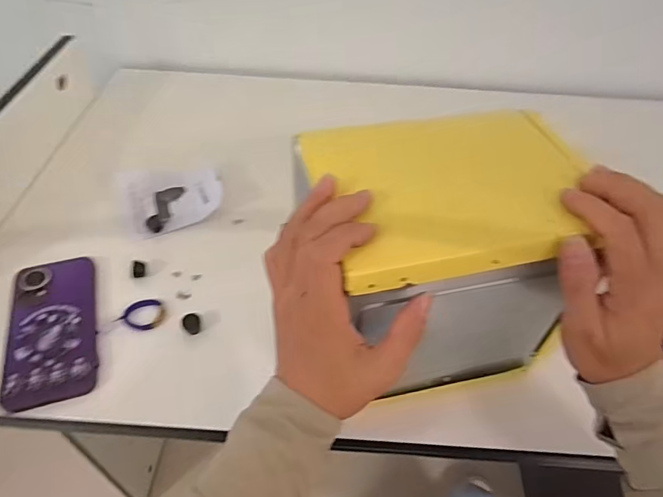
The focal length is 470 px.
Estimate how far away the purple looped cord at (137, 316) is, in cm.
46.6
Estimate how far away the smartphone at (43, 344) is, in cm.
45.2
